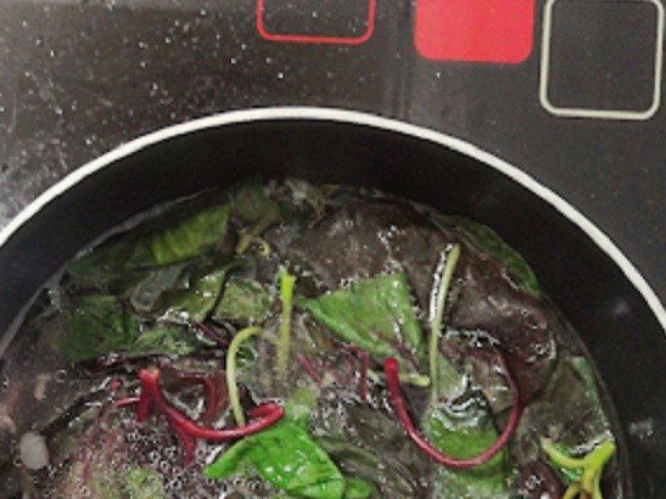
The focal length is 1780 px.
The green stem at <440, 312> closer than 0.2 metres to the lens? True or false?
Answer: false
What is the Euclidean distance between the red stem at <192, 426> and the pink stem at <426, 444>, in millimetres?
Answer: 53 millimetres
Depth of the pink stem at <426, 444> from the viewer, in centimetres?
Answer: 40.7 centimetres
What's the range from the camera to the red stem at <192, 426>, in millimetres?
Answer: 405 millimetres
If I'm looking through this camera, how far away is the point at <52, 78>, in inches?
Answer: 16.5 inches
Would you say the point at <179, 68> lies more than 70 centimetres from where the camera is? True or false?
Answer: false
